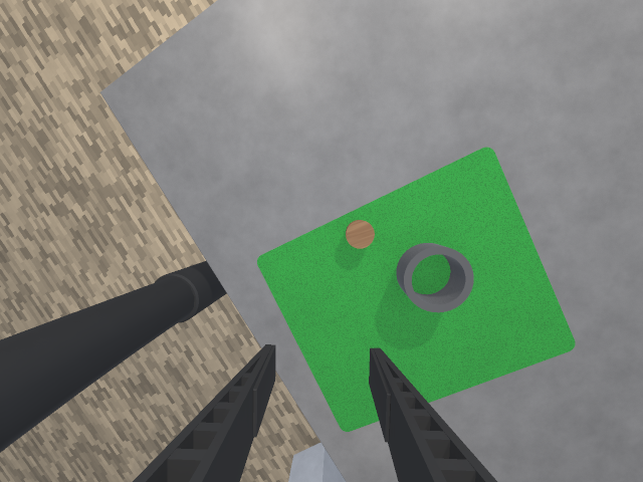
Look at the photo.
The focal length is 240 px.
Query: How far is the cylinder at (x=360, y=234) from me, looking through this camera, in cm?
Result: 37.3 cm.
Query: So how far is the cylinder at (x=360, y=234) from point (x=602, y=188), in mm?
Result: 372 mm.
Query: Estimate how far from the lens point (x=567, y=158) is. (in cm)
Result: 36.1 cm.
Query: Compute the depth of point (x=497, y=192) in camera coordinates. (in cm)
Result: 37.3 cm.
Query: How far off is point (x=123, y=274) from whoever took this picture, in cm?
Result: 115.6 cm.
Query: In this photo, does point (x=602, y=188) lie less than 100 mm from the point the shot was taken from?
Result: No.
